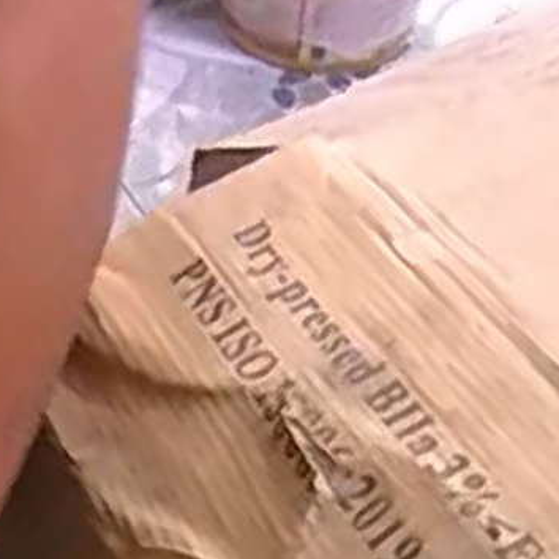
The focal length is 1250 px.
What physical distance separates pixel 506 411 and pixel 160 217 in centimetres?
9.8

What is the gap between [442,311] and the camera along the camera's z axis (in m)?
0.285

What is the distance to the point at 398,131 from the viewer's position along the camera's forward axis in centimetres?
33.3

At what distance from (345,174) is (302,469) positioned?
0.288ft

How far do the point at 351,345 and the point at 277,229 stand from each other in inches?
1.59

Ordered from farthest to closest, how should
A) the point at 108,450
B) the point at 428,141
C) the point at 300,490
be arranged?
the point at 428,141 → the point at 108,450 → the point at 300,490

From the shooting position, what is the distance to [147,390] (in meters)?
0.286

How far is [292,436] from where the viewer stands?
0.265 m

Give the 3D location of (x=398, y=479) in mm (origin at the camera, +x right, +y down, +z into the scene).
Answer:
(24, 40, 256)

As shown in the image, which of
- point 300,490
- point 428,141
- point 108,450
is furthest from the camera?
point 428,141

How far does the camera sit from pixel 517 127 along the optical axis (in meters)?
0.338

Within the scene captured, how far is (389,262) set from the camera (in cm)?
29.6

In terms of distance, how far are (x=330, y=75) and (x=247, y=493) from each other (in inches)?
28.25

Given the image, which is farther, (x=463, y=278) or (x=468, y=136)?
(x=468, y=136)

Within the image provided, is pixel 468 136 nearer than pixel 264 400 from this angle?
No

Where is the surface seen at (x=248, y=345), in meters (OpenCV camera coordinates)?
(-0.007, 0.015, 0.285)

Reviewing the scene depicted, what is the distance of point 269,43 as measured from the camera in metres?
0.971

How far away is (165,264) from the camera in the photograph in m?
0.303

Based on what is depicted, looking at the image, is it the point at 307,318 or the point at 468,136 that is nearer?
the point at 307,318

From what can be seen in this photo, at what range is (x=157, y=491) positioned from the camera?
27.6 cm

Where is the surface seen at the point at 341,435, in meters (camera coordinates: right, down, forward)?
(0.013, 0.033, 0.264)

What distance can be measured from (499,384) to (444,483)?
0.094 ft

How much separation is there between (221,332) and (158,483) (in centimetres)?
3.8
